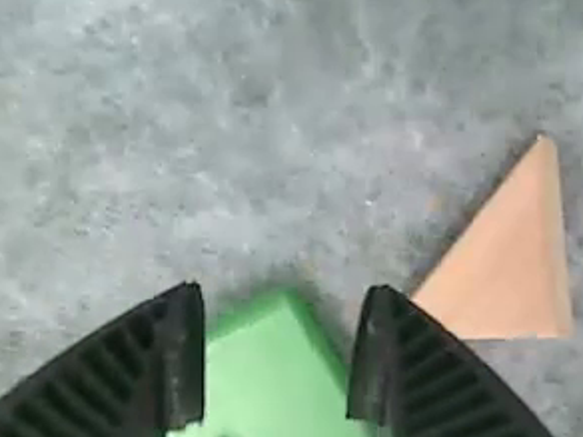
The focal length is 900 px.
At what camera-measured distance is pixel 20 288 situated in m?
0.178

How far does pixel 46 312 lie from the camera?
0.179 m

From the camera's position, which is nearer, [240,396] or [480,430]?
[480,430]

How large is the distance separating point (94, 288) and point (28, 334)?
1.7 centimetres

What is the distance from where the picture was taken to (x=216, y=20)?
0.521 ft

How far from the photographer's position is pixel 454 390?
10.7 cm

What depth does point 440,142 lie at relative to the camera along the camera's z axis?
162mm

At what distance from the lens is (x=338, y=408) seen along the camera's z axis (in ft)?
0.564

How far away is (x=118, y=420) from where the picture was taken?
0.101 meters

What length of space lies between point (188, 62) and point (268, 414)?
0.068m

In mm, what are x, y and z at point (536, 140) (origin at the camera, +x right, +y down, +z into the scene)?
(43, -14, 160)

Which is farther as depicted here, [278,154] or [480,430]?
[278,154]

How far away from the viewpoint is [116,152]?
0.551ft

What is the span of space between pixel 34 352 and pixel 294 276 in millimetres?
55

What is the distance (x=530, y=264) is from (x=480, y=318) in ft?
0.044

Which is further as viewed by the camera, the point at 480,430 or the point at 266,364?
the point at 266,364

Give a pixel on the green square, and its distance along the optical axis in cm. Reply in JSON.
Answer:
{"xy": [280, 414], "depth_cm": 17.3}

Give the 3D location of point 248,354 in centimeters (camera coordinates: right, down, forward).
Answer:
(-0.8, 2.5, 17.0)
